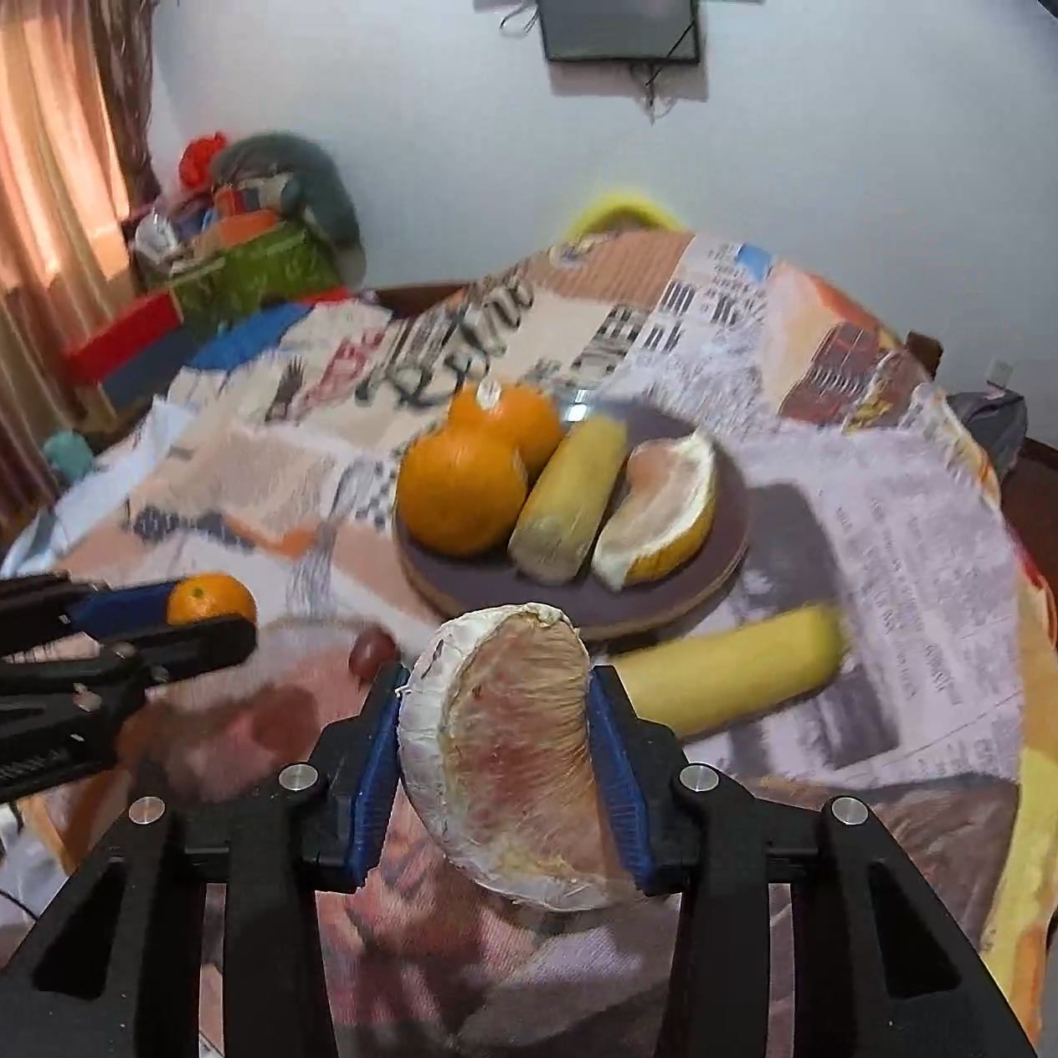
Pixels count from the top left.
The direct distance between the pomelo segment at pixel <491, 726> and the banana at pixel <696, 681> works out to 10.8 cm.
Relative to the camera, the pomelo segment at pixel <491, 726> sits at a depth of 9.8 cm.
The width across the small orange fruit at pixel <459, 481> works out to 6.0 cm.
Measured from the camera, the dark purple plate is 24.6 cm away.
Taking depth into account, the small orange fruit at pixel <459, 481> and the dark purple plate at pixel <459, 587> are 5.0 cm apart.
